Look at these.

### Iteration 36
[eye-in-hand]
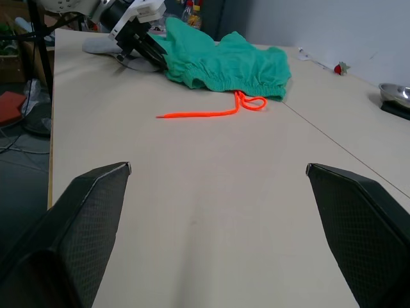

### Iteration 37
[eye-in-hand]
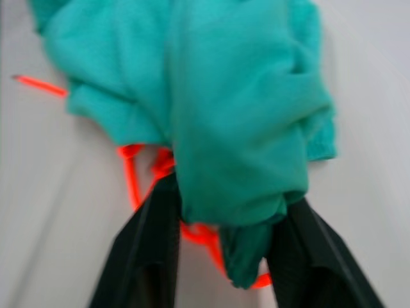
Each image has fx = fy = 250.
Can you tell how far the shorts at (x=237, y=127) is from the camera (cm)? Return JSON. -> {"answer_cm": 6.2}
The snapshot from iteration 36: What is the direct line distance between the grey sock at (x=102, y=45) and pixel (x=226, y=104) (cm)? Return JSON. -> {"answer_cm": 28.9}
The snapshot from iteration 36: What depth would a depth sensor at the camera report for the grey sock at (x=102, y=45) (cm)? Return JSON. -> {"answer_cm": 50.3}
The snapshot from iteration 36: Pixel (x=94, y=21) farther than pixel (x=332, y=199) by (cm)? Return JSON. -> {"answer_cm": 33.1}
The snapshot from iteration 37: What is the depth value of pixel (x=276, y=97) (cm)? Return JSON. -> {"answer_cm": 6.4}
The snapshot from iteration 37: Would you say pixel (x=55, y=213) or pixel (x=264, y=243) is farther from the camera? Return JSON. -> {"answer": "pixel (x=55, y=213)"}
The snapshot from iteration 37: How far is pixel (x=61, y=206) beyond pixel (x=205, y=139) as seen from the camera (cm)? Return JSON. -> {"answer_cm": 9.0}
